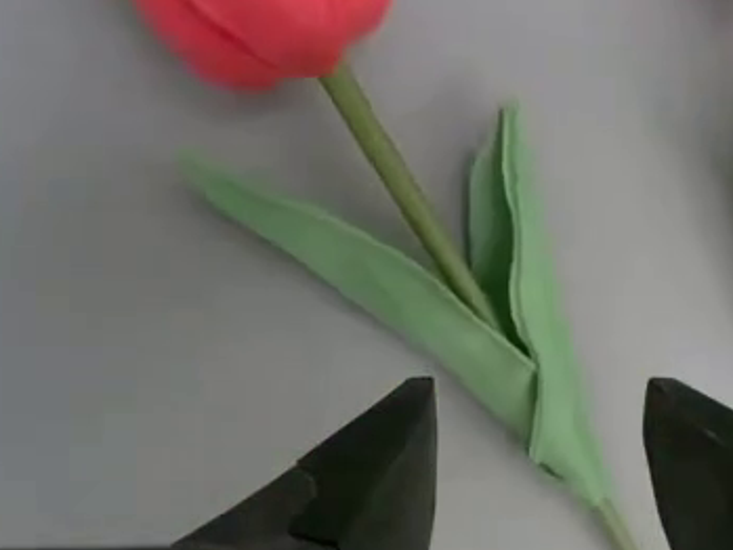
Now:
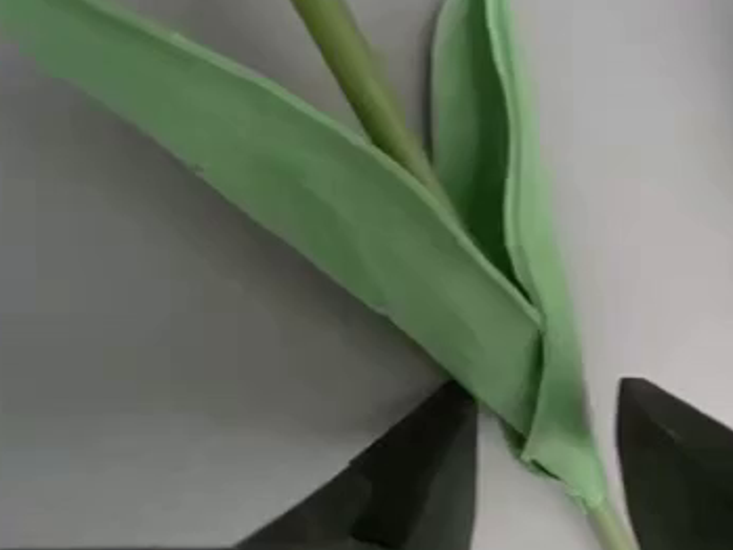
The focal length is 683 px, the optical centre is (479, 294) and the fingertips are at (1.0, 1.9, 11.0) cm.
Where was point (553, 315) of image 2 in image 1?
[545, 362]
